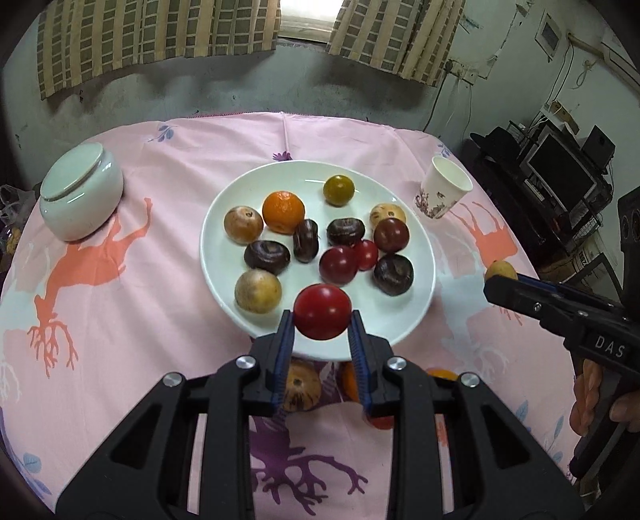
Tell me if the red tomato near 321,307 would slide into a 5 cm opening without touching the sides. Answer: Yes.
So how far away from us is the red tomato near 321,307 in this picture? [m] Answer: 0.112
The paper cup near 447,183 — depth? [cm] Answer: 28.2
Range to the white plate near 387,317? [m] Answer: 0.237
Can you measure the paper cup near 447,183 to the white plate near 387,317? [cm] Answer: 19.0
